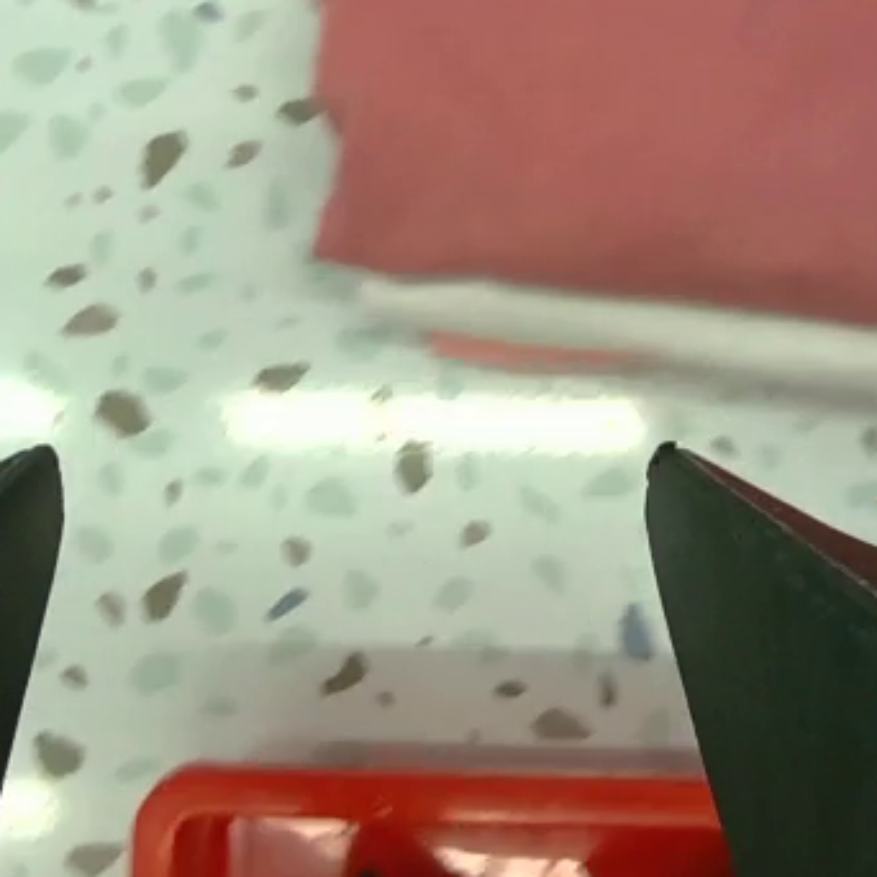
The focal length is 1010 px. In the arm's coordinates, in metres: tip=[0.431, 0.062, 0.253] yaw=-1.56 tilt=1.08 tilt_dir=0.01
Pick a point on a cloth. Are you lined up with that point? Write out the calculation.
Cloth: pixel (747, 19)
Going straight down, the gripper lands at: (360, 529)
Gap right in the picture ≈ 0.128 m
Gap up in the picture ≈ 0.161 m
Picture right, in the arm's axes = (cos(yaw), sin(yaw)) = (cos(-1.56), sin(-1.56)) = (0.011, -1.000)
Picture up, in the arm's axes = (-sin(yaw), cos(yaw)) = (1.000, 0.011)
Move = gap right × picture right + gap up × picture up = 0.128 × (0.011, -1.000) + 0.161 × (1.000, 0.011) = (0.162, -0.126) m
New position = tip + move = (0.431, 0.062) + (0.162, -0.126) = (0.593, -0.064) m
Distance to move = √(0.162² + (-0.126)²) = 0.205 m
Lined up (within 0.02 m)? 0.205 ≥ 0.02, so no
